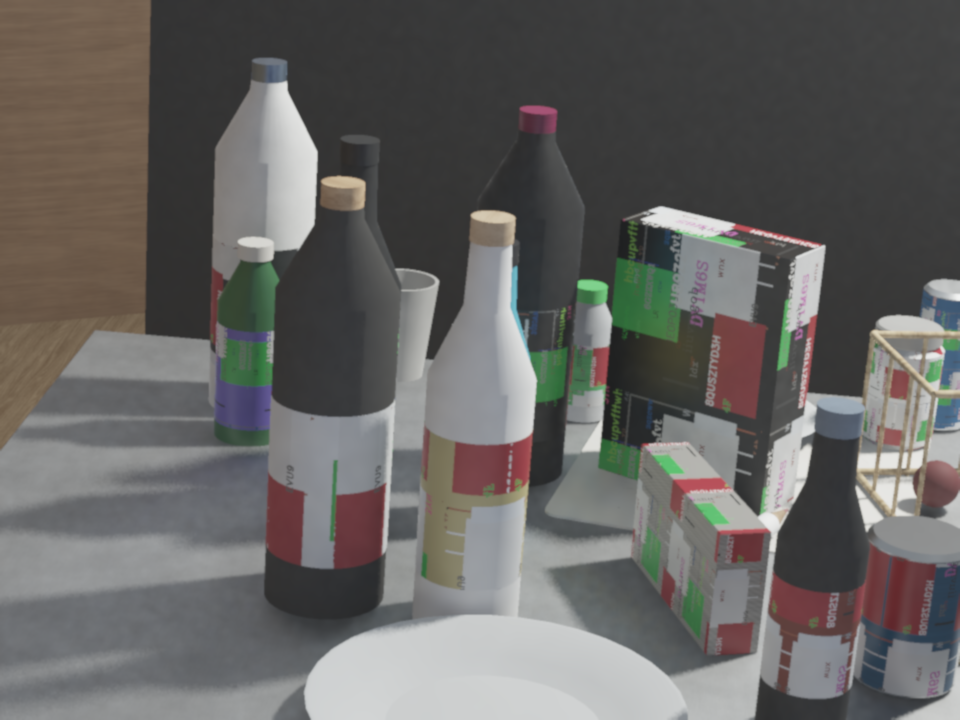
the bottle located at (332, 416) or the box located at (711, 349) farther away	the box
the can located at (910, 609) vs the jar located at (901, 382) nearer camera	the can
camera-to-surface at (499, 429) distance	1.48 meters
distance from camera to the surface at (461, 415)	1.47 meters
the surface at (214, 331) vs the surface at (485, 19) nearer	the surface at (214, 331)
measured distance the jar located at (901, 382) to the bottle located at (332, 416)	0.63 meters
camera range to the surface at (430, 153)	2.31 meters
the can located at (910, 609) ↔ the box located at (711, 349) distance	0.36 meters
